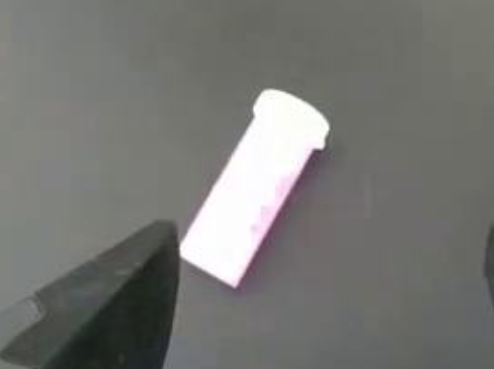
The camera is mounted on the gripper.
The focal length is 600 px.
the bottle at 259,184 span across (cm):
2.3
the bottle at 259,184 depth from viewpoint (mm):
193
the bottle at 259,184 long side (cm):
6.4
